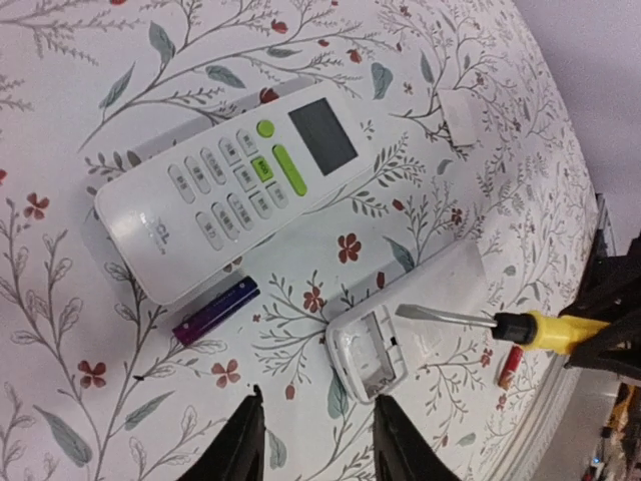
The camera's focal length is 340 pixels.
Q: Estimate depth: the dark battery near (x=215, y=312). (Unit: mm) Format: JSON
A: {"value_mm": 141}
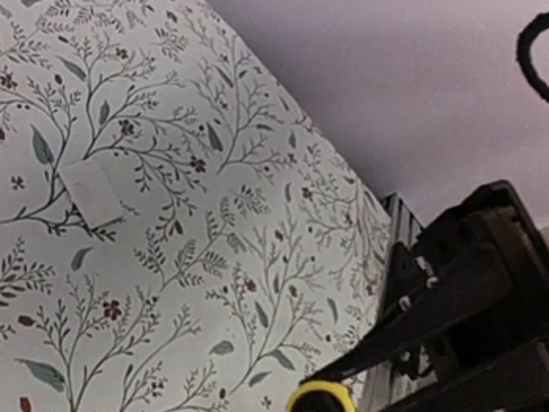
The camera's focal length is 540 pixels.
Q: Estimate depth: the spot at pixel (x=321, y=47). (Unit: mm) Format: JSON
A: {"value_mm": 700}
